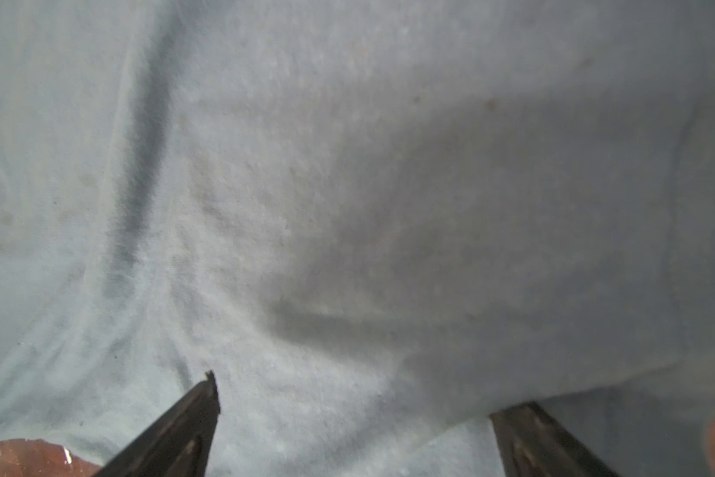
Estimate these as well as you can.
- From the jaws, how far left or right is the grey cloth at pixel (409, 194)?
- Approximately 2.0 cm to the right.
- Estimate depth: the grey cloth.
- 9.5 cm, roughly.
- vertical distance from gripper axis to the grey cloth (tool frame)?
- Moving 5.4 cm up aligns it.
